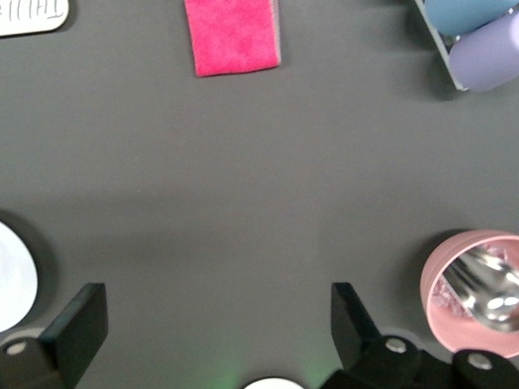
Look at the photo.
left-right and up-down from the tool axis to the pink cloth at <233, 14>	Right: 8 millimeters; up: 217 millimeters.
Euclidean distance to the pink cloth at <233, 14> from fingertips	439 millimeters.
